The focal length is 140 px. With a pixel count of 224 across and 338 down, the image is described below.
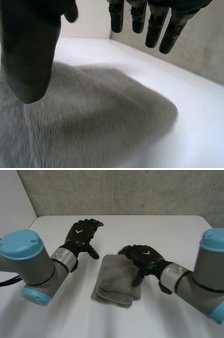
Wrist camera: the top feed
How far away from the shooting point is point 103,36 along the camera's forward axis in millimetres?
930
